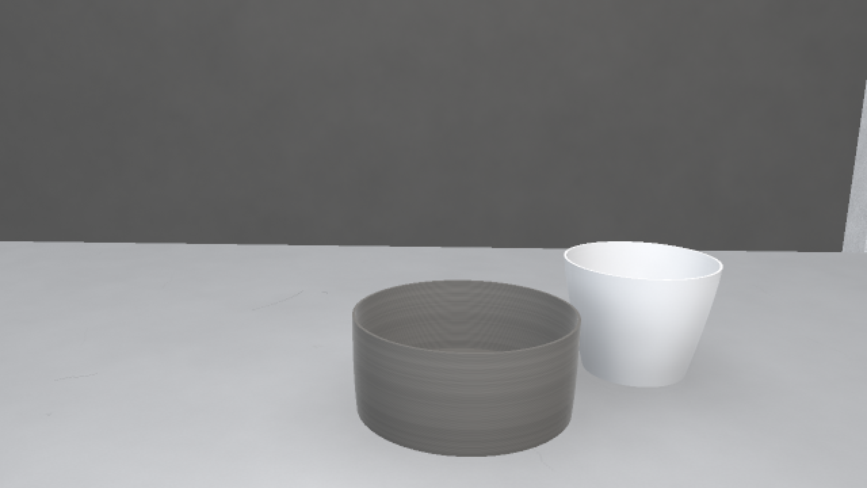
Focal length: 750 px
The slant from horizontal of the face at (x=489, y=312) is 89°.
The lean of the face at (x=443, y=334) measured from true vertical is 2°.
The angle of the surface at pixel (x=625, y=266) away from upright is 10°.
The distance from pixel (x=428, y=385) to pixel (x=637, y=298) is 9.2 cm.
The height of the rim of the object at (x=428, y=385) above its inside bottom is 2.9 cm.
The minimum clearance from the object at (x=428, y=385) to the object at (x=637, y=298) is 1.1 cm.
